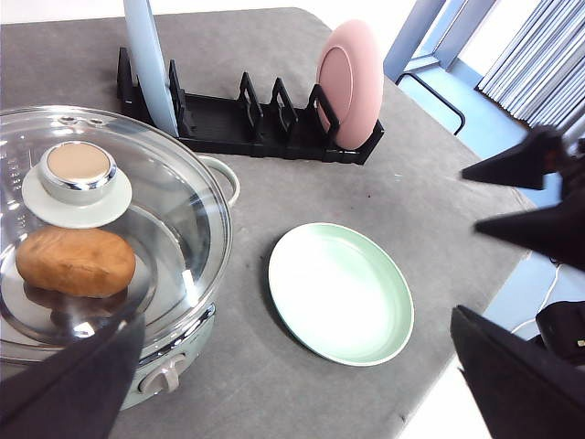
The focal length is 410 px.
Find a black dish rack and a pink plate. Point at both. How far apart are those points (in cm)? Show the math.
Black dish rack: at (247, 123), depth ~ 68.8 cm
Pink plate: at (348, 82), depth ~ 63.2 cm
Gap across the image ~ 16.9 cm
Depth gap = 68.8 - 63.2 = 5.6 cm
Distance = sqrt(gap across the image**2 + depth gap**2) = sqrt(16.9**2 + 5.6**2) = 17.8 cm
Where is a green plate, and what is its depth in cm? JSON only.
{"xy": [339, 294], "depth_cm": 55.6}
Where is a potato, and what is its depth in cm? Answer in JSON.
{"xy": [75, 260], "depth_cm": 34.4}
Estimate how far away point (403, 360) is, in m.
0.528
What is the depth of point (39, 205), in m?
0.286
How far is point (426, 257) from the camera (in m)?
0.670
